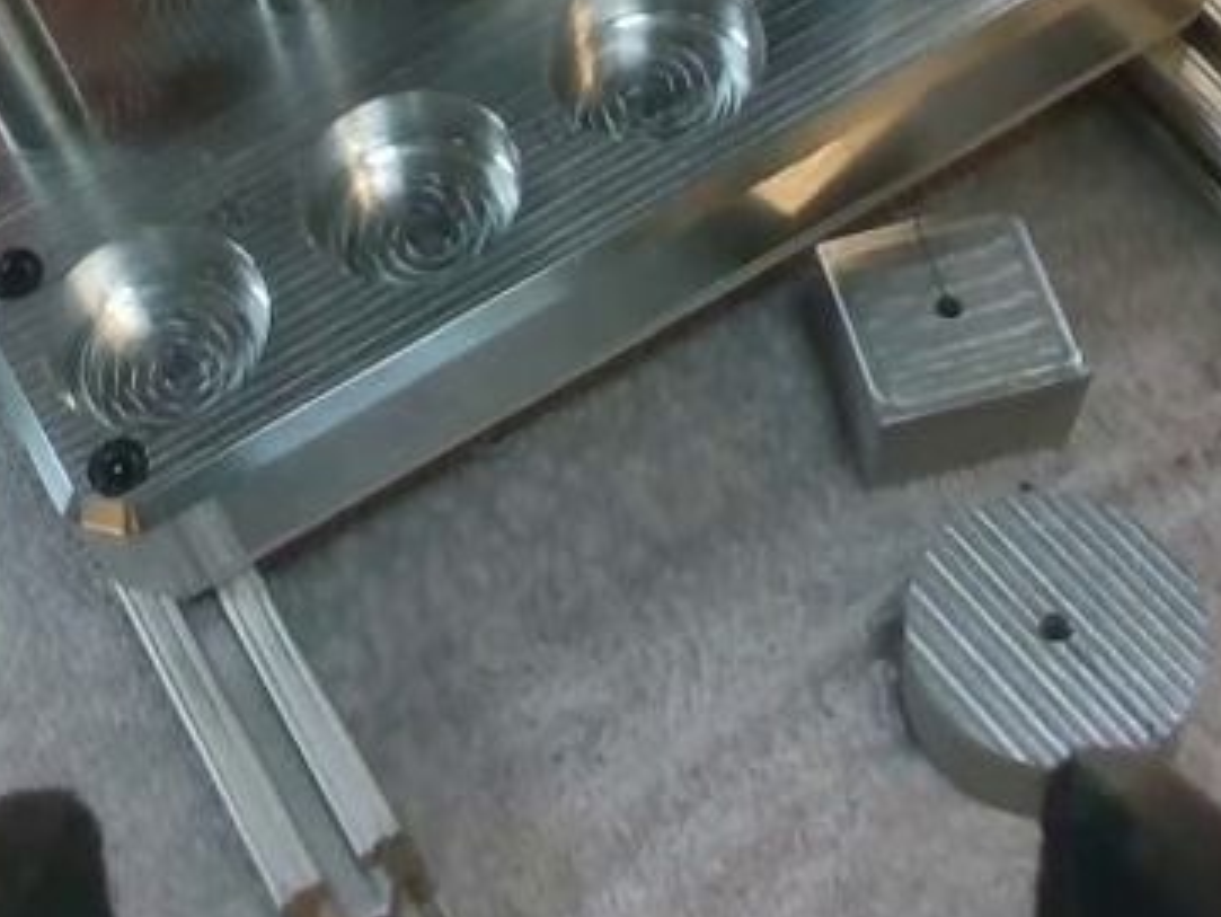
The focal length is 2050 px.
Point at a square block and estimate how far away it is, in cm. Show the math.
Location: (952, 340)
Endpoints: (917, 218), (980, 460)
Span in pixels = √((980 - 917)² + (460 - 218)²) = 250 px
Real span ≈ 4.7 cm
Distance = focal length · real span / span in pixels = 2050 · 4.7 / 250 = 38.5 cm
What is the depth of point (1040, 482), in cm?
38.9
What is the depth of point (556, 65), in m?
0.38
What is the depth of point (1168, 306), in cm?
40.5
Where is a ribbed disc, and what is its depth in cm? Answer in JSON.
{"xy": [1050, 627], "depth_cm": 34.7}
